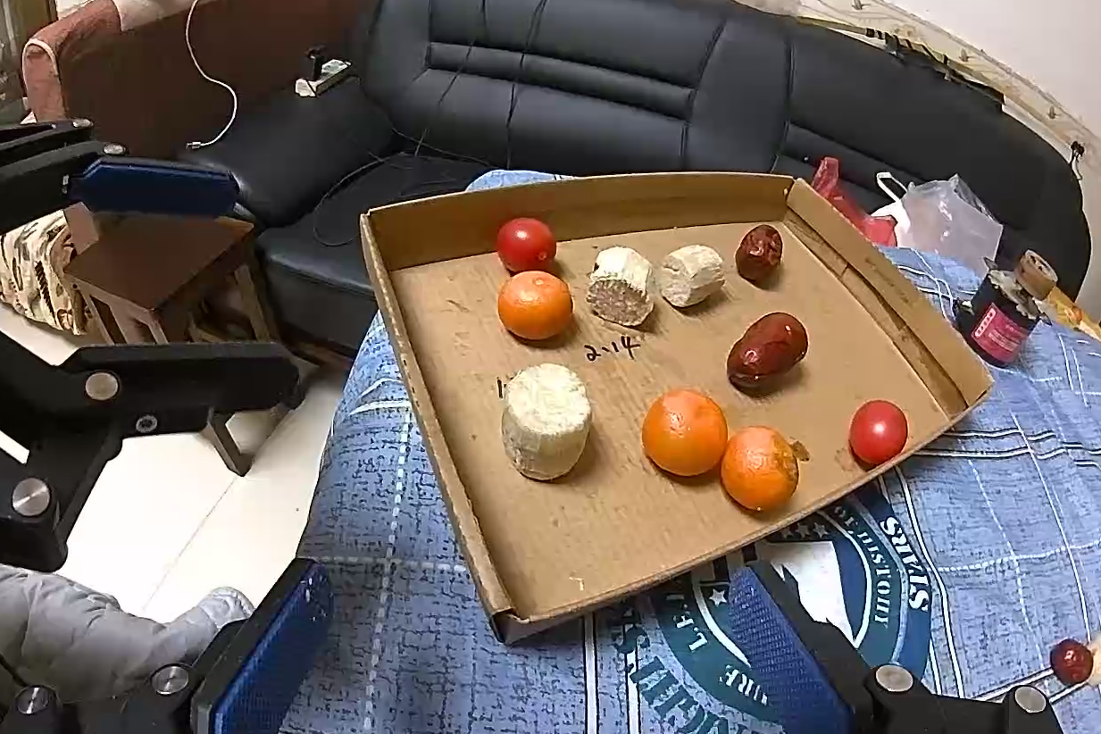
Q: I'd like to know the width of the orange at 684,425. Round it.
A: 3 centimetres
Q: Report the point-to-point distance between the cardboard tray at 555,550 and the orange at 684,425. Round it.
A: 7 centimetres
